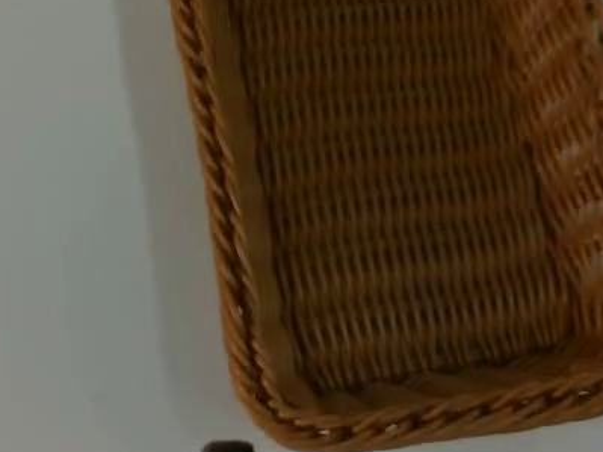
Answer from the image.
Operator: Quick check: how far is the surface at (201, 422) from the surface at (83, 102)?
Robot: 6.4 in
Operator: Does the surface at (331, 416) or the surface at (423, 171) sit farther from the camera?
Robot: The surface at (423, 171)
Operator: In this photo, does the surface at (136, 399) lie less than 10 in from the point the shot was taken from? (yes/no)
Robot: No
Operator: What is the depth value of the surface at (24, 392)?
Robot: 15.1 in
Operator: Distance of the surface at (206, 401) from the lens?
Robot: 15.3 in
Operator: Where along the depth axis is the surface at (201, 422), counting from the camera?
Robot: 15.2 in
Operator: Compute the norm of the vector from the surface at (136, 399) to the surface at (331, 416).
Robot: 3.9 in
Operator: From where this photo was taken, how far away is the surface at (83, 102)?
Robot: 17.3 in
